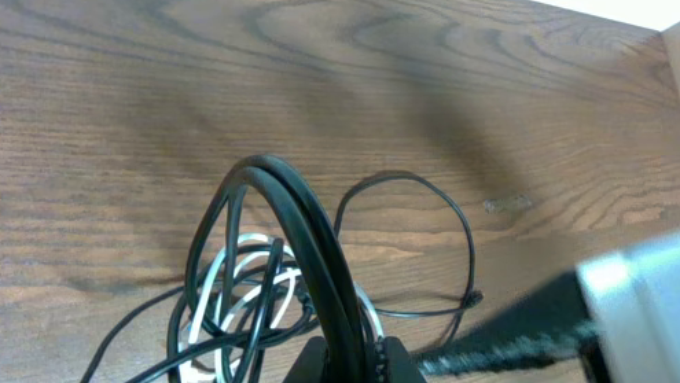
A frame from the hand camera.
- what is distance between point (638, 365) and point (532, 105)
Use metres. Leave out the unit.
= 0.542
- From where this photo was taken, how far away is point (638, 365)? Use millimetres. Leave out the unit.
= 120
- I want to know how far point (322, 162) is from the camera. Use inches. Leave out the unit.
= 17.3
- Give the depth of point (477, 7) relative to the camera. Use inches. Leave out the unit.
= 23.7
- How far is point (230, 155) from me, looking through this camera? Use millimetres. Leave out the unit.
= 400
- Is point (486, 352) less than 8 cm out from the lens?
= No
